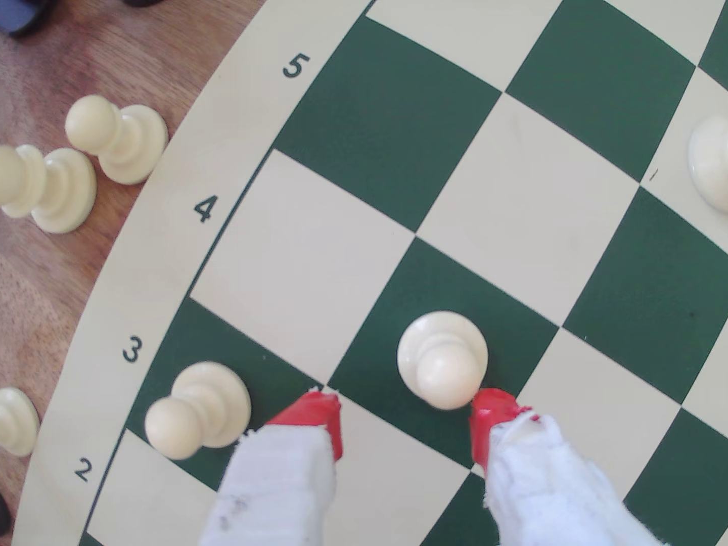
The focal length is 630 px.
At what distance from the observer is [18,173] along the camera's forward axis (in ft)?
0.348

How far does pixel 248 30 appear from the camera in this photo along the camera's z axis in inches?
5.23

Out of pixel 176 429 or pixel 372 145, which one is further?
pixel 372 145

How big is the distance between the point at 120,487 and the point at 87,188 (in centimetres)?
7.3

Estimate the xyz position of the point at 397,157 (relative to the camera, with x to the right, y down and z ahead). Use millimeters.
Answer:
(7, -24, 131)

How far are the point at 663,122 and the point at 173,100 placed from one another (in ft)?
0.375

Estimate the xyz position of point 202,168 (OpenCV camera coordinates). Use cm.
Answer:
(-3.6, -2.3, 13.4)

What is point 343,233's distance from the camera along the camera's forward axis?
132 mm

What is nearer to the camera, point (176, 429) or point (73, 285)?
point (176, 429)

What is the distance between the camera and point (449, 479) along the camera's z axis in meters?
0.130

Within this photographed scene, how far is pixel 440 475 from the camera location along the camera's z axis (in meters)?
0.131

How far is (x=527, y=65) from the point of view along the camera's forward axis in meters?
0.129

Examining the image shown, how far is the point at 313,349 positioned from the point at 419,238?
0.032 metres

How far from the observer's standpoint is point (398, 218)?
131mm

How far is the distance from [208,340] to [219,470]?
0.030 meters

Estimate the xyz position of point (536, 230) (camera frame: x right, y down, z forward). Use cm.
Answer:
(3.6, -0.9, 12.9)

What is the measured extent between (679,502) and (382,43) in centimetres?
13.1

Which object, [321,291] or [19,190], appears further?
[321,291]

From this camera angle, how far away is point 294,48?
132mm

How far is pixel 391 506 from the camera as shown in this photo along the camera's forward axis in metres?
0.131

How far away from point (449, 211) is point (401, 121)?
0.072ft
